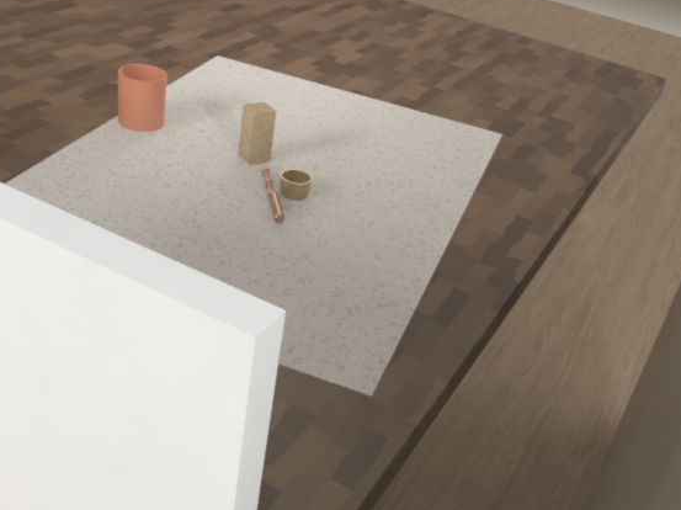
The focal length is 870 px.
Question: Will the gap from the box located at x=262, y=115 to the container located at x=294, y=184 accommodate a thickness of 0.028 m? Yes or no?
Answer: yes

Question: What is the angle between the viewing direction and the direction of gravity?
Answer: 59°

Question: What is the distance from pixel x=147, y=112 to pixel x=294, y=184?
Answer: 0.221 m

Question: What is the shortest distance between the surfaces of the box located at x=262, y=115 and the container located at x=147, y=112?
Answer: 0.107 m

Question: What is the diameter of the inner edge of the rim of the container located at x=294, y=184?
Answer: 0.032 m

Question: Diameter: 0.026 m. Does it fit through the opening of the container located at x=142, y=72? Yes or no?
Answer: yes

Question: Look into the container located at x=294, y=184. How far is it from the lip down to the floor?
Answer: 0.019 m

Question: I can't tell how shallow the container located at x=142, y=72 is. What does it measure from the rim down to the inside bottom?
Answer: 0.058 m

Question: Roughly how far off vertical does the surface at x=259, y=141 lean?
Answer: 0°

